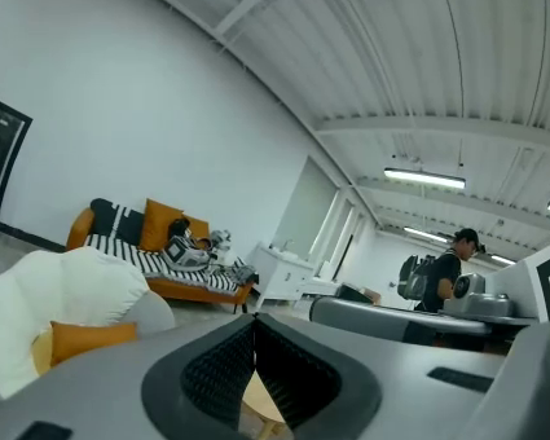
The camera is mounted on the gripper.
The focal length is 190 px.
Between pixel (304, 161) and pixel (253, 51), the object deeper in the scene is pixel (304, 161).
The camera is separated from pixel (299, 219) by 351 cm.
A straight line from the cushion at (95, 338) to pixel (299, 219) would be 324 cm long.
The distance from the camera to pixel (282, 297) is 286 cm.
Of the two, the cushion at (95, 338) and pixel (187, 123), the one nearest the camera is the cushion at (95, 338).
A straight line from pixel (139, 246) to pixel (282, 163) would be 218 cm long.
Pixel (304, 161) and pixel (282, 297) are 220 cm apart.
